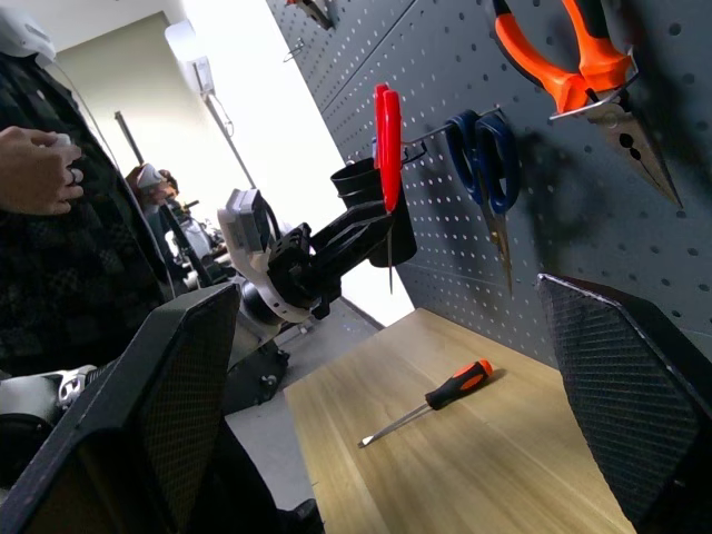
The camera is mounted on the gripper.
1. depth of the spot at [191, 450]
7.1 cm
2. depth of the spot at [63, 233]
77.0 cm
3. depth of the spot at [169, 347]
6.7 cm
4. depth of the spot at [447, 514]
38.3 cm
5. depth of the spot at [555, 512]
33.4 cm
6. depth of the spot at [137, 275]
84.4 cm
